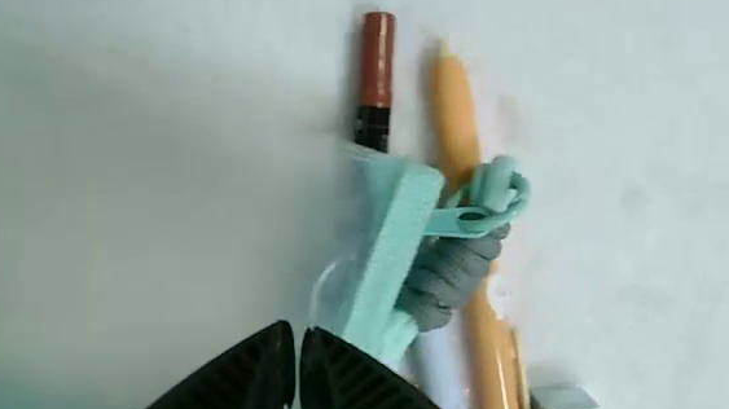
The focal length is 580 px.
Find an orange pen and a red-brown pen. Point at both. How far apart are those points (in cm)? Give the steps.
Orange pen: pixel (493, 361), depth ≈ 17.9 cm
Red-brown pen: pixel (376, 66), depth ≈ 16.6 cm
Difference across the image ≈ 9.4 cm
Depth difference = 17.9 - 16.6 = 1.3 cm
Straight-line distance = √(difference across the image² + depth difference²) = √(9.4² + 1.3²) = 9.5 cm
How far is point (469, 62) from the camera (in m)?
0.17
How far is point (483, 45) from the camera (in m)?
0.17
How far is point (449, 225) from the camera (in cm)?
16.6
